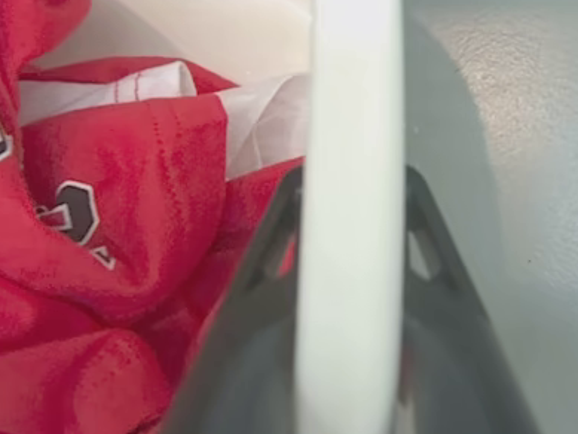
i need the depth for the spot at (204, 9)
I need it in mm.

196 millimetres

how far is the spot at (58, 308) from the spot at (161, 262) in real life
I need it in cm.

2.2 centimetres

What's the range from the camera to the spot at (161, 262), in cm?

15.6 centimetres

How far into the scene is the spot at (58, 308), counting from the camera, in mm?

155 millimetres

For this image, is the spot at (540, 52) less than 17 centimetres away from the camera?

No

